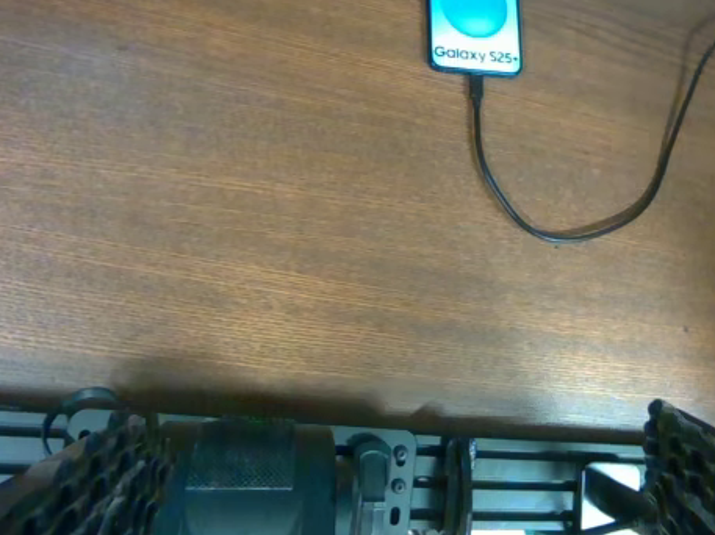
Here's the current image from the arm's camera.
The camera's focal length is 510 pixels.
What's the straight-line gap from fingertip to the phone?

~38.7 centimetres

